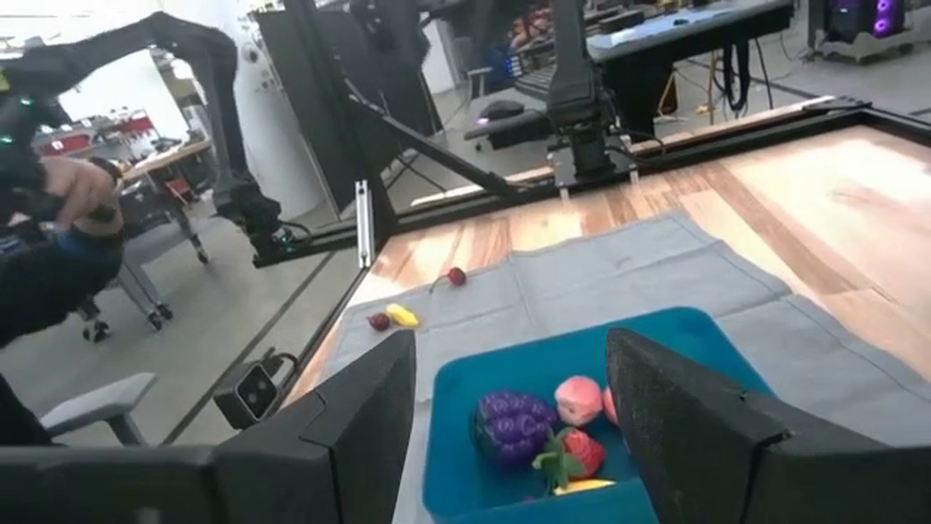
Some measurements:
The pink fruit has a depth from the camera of 307 mm.
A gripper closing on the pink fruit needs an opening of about 31 mm.
